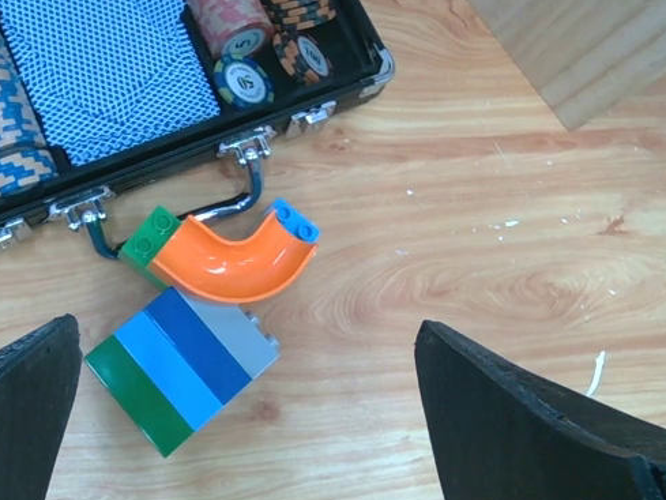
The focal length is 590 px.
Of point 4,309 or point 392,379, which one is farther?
point 392,379

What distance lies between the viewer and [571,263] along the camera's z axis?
0.401 m

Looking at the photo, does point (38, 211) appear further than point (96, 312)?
No

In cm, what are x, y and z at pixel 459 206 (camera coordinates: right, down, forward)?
(7.9, -2.7, 38.9)

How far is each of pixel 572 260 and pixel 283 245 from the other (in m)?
0.202

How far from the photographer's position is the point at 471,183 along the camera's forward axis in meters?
0.395

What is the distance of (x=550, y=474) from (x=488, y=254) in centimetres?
30.5

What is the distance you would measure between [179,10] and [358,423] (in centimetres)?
26.1

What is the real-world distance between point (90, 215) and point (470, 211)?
23.3 centimetres

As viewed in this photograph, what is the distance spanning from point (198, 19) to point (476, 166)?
198 mm

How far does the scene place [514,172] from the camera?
406mm

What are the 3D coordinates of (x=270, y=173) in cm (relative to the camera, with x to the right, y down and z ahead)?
(-3.9, -4.6, 35.8)

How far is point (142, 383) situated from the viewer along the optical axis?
0.918ft

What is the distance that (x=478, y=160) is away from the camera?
0.401m

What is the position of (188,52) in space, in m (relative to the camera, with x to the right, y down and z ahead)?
(-0.084, -0.114, 0.334)

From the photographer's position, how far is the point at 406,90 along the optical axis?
1.308 feet

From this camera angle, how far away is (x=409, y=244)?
0.372 meters

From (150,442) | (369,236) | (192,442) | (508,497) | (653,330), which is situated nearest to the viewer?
(508,497)

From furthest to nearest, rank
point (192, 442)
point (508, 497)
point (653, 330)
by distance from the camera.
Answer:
point (653, 330)
point (192, 442)
point (508, 497)

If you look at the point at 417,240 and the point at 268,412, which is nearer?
the point at 268,412

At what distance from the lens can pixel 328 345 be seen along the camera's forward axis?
1.124 feet

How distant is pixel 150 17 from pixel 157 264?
0.500 feet

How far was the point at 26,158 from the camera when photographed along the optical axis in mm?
275
